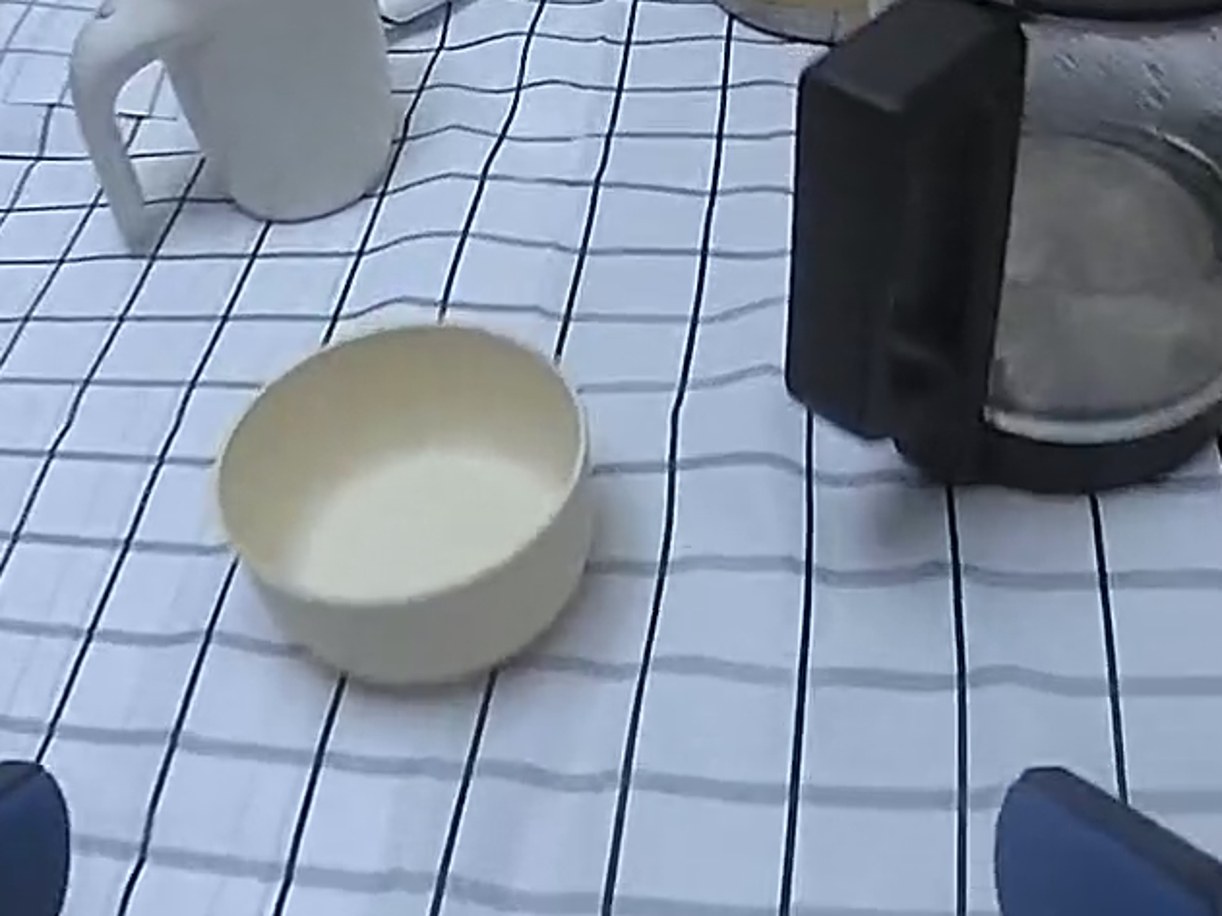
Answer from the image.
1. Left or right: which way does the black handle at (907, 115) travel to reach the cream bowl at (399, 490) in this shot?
left
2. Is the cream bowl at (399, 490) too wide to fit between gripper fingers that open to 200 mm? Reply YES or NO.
NO
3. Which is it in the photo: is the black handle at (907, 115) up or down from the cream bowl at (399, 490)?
up
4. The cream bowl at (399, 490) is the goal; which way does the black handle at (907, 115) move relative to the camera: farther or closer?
farther
